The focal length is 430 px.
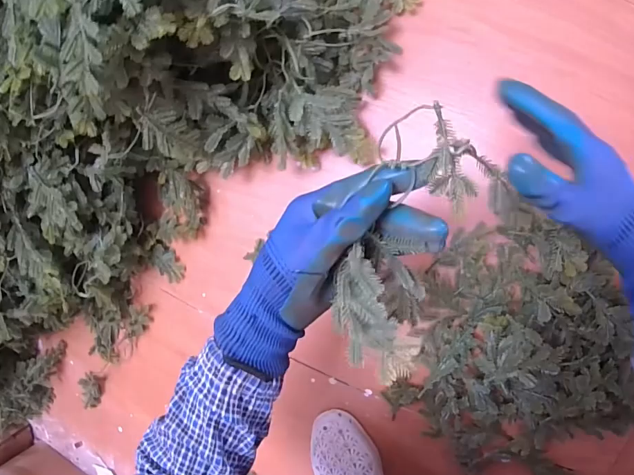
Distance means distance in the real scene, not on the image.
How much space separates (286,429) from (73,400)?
0.519 metres

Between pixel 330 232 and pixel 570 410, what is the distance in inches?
12.55

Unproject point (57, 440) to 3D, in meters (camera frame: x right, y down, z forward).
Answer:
(-0.663, 0.458, 0.815)

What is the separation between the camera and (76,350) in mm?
733

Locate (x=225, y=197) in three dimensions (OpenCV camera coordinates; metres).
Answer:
(-0.126, -0.056, 0.574)

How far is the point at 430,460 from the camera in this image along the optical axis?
0.480 metres

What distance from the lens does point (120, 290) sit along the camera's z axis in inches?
25.26

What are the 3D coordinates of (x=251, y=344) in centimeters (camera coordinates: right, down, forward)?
(-4.9, 7.5, 29.9)

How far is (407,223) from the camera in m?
0.295

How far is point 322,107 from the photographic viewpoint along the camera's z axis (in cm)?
44.2

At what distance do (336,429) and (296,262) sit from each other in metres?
0.314

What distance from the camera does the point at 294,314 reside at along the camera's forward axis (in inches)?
11.81

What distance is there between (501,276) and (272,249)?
269 mm

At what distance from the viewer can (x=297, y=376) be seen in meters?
0.551

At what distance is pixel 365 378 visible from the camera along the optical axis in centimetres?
51.2

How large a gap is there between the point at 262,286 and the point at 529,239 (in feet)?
0.930

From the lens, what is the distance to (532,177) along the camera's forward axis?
0.228 meters
